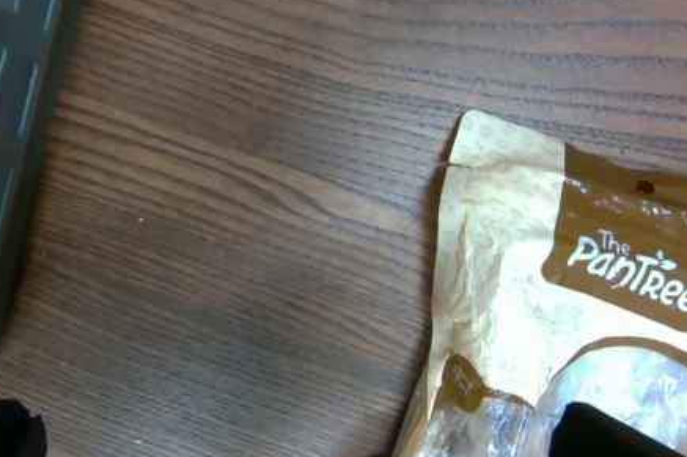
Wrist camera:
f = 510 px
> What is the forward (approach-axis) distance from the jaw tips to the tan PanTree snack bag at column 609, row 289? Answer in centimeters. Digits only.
9.8
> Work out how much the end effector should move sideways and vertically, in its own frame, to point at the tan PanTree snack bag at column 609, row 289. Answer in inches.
right: 5.0, down: 1.1
